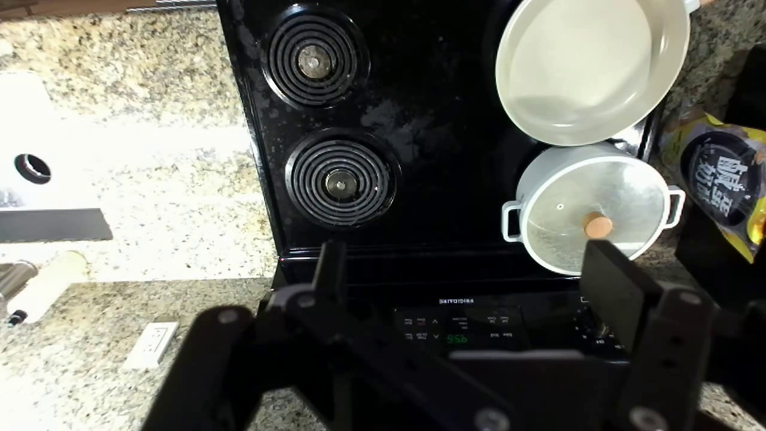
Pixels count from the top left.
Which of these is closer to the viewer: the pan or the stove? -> the pan
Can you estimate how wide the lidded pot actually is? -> The lidded pot: about 0.243 m.
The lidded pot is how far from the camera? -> Depth: 0.705 m.
